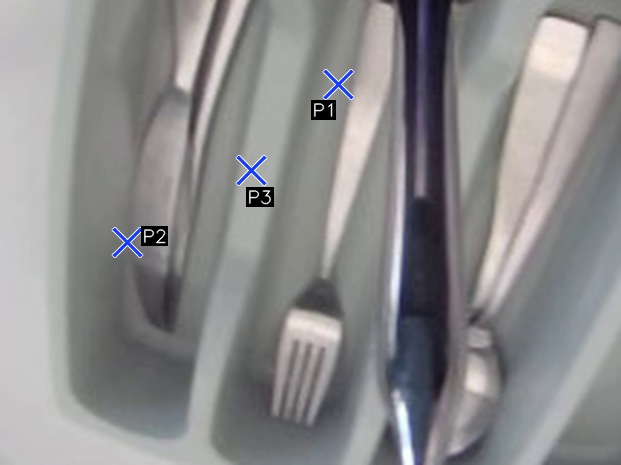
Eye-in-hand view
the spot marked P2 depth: 28.2 centimeters
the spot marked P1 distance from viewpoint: 23.3 centimeters
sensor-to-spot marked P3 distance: 23.4 centimeters
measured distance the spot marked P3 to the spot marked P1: 4.4 centimeters
